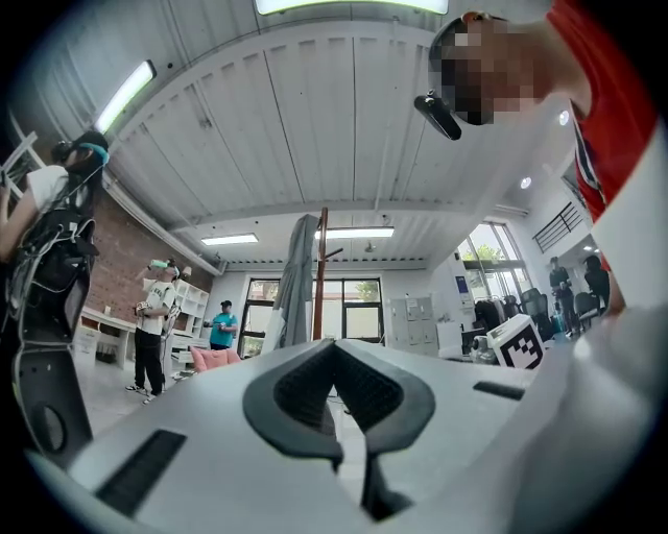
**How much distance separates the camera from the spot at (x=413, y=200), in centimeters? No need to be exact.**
228 centimeters.

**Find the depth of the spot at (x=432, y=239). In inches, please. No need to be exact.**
125 inches.

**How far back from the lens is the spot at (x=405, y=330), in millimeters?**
2869 millimeters.

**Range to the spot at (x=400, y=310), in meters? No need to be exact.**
3.08 meters.

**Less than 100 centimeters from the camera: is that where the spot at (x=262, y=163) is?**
No.

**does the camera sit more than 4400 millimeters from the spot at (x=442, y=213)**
No.

